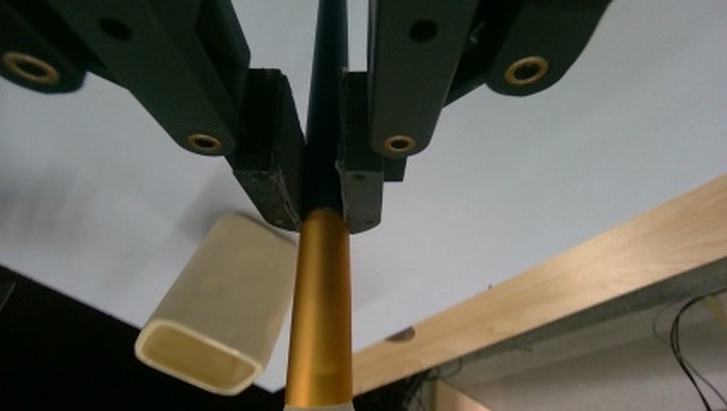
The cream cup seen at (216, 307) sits 25.1 centimetres from the camera.
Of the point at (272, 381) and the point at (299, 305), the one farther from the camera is the point at (272, 381).
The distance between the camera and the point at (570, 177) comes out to 24.7 centimetres.
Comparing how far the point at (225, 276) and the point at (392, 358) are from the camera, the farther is the point at (392, 358).
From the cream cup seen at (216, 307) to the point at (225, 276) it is 2.5 centimetres.
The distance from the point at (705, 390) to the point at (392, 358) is 178.4 centimetres.
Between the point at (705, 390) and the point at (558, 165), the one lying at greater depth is the point at (705, 390).
